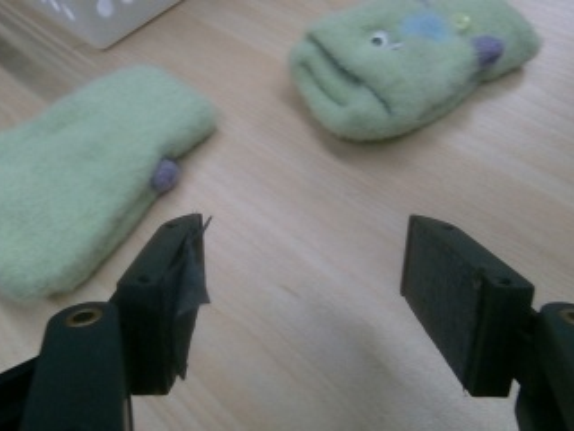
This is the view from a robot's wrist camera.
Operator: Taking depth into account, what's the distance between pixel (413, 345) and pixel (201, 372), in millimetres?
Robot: Around 71 millimetres
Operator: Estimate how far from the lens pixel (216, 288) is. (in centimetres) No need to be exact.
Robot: Around 14 centimetres
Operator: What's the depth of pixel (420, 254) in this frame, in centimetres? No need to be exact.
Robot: Around 10 centimetres
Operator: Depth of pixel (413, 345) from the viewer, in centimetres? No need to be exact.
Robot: Around 13 centimetres
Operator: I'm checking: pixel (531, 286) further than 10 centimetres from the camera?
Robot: No
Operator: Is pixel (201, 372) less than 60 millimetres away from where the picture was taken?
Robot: No
